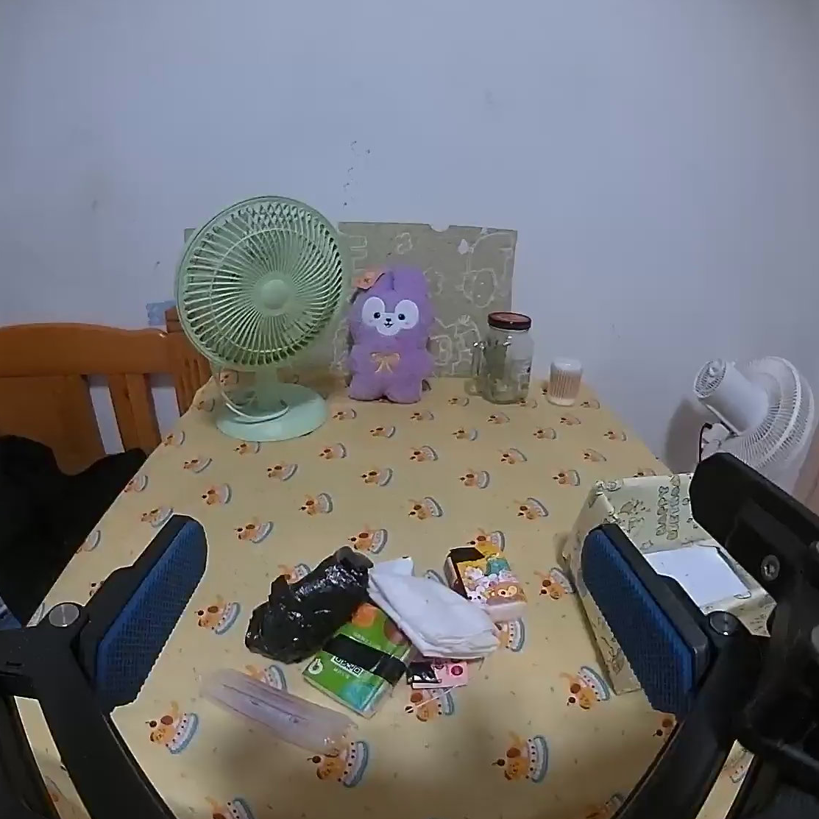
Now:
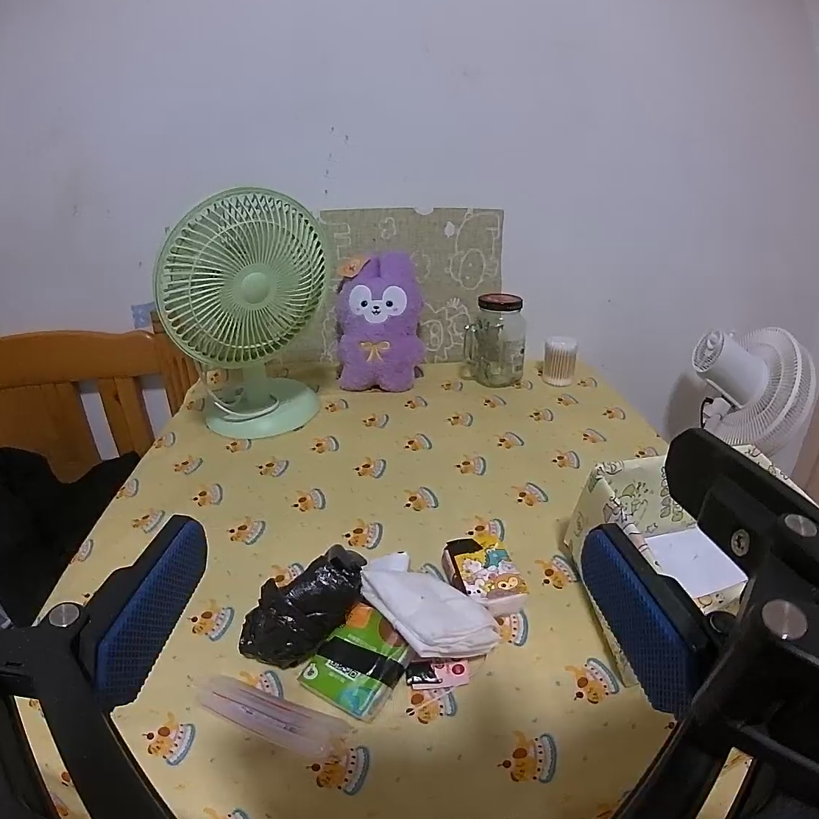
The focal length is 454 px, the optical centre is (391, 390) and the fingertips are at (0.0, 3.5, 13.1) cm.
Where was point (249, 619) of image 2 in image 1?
[257, 614]
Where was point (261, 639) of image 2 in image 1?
[269, 633]
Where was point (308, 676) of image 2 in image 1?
[313, 671]
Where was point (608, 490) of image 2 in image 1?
[608, 506]
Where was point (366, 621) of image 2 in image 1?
[372, 620]
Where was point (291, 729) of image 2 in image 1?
[295, 721]
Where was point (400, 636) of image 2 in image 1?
[404, 635]
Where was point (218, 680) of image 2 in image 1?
[224, 672]
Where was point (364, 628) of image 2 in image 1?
[369, 626]
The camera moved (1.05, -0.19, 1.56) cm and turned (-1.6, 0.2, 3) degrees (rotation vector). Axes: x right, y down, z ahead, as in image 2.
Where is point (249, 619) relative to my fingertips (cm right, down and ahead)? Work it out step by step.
In image 1: (257, 614)
Lens distortion: too large to triangulate
Depth ≈ 29.0 cm
Right of the camera ≈ -10.3 cm
Down from the camera ≈ 16.8 cm
From the fingertips = (right, down, depth) - fingertips = (-10.3, 16.8, 29.0) - (0.0, 3.5, 13.1) = (-10.3, 13.3, 15.9) cm
Between the fingers? no
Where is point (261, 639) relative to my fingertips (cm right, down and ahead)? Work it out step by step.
In image 1: (269, 633)
Lens distortion: too large to triangulate
Depth ≈ 26.8 cm
Right of the camera ≈ -8.9 cm
Down from the camera ≈ 17.0 cm
From the fingertips = (right, down, depth) - fingertips = (-8.9, 17.0, 26.8) - (0.0, 3.5, 13.1) = (-8.9, 13.5, 13.7) cm
Between the fingers? no
